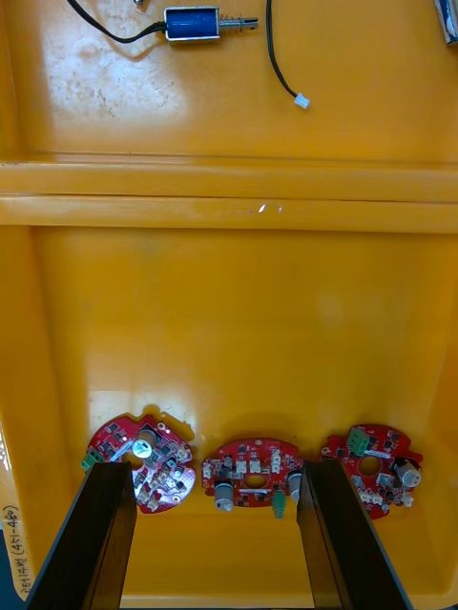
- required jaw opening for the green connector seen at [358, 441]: 16 mm.
